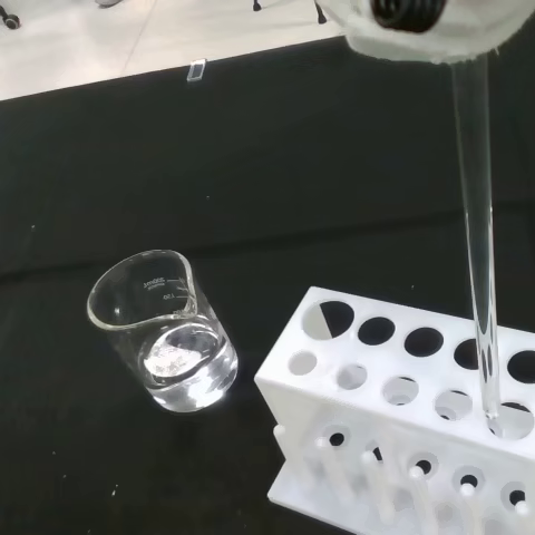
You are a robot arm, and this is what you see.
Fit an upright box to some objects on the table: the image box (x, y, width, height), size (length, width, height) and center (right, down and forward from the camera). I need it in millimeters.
1. glass beaker: [87, 251, 152, 161], [70, 66, 98], [-65, 47, 478] mm

